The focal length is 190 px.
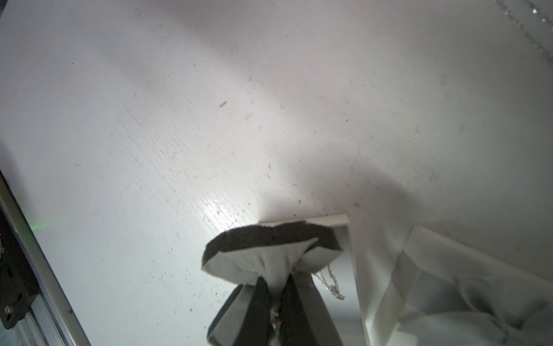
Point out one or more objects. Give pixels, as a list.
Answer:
- necklace [330, 281]
- white box [349, 256]

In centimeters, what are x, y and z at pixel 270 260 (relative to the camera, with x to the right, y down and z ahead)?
(-0.2, 3.3, 7.8)

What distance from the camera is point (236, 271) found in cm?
8.5

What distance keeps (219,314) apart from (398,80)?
0.163 metres

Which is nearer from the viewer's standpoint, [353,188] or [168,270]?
[353,188]

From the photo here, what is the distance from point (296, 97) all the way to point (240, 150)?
0.061 metres

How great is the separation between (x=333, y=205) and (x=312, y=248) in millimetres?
69

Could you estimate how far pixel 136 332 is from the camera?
0.194 m

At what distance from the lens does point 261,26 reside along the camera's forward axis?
16.6 cm

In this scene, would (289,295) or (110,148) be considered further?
(110,148)

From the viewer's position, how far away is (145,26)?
0.207 m

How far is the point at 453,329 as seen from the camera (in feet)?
0.320

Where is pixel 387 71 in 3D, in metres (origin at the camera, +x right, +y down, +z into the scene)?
(0.079, -0.064, 0.136)

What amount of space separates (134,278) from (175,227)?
72mm

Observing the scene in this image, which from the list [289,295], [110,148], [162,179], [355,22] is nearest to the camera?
[289,295]

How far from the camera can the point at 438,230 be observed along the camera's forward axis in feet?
0.405

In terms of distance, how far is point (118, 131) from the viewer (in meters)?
0.212

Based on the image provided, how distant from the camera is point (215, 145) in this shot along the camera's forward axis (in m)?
0.173
